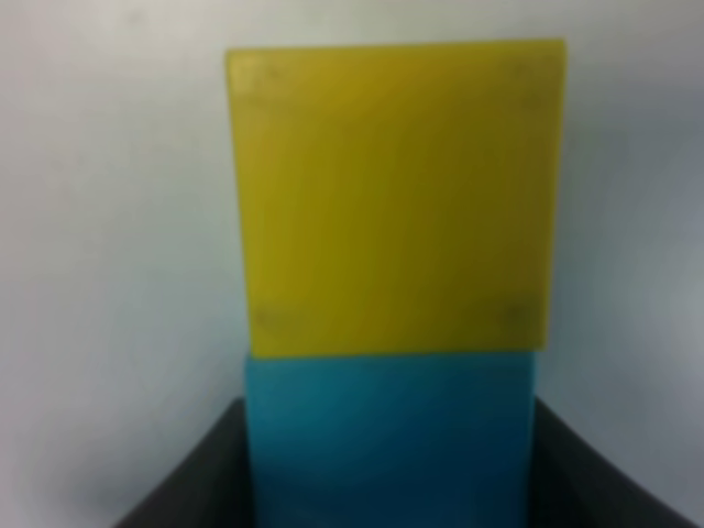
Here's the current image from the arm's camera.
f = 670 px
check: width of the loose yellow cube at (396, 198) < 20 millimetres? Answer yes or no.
no

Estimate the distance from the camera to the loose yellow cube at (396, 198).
91 millimetres

